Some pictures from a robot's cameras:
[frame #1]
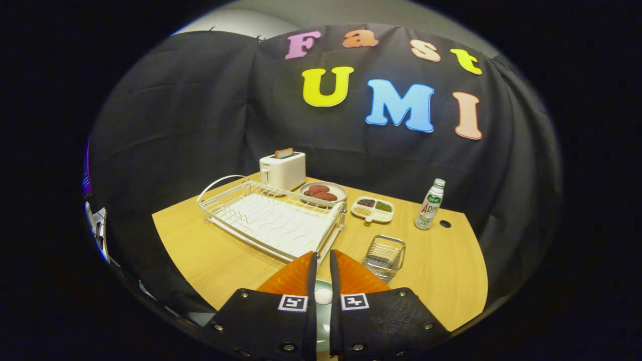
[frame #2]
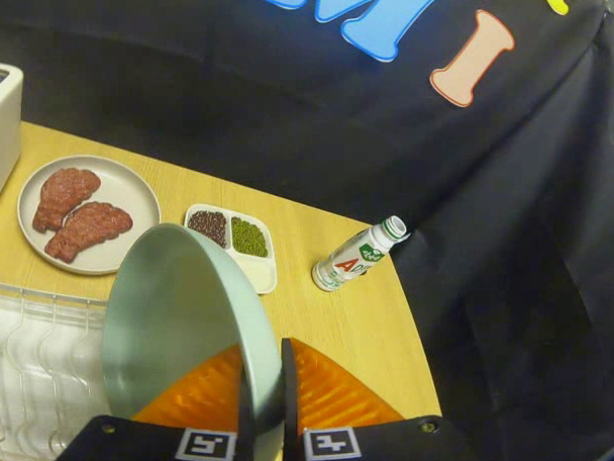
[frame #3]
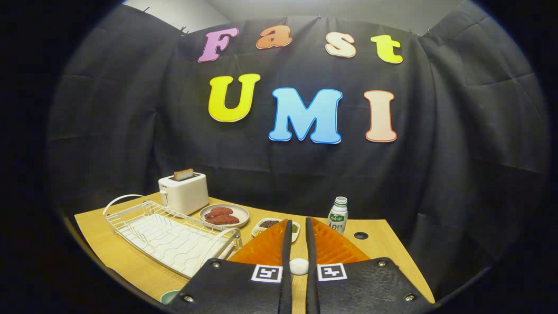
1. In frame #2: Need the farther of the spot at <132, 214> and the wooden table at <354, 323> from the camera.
the wooden table at <354, 323>
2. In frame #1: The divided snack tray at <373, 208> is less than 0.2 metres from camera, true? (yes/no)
no
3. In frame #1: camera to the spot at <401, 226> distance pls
~0.497 metres
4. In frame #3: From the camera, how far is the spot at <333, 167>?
~0.772 metres
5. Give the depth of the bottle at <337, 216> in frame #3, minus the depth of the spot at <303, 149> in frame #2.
-0.272 metres
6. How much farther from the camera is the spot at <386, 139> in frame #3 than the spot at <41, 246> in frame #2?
0.383 metres
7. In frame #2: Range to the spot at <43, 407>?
~0.208 metres
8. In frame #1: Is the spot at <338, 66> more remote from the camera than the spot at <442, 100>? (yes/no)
yes
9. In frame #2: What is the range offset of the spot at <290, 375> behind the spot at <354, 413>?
~0.023 metres
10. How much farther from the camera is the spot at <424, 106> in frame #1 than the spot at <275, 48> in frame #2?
0.106 metres
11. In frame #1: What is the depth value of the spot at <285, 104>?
~0.849 metres
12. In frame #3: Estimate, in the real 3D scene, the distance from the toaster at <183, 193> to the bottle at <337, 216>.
~0.552 metres
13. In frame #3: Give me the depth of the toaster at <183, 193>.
~0.584 metres
